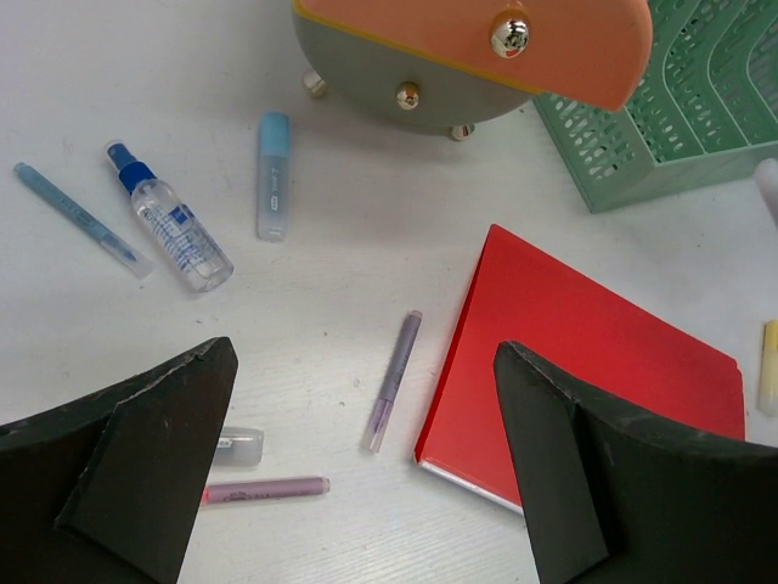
To reach the shiny metal knob, the spray bottle would have to move horizontally in the image, toward the right.
Vertical direction in the photo, the shiny metal knob to the spray bottle: down.
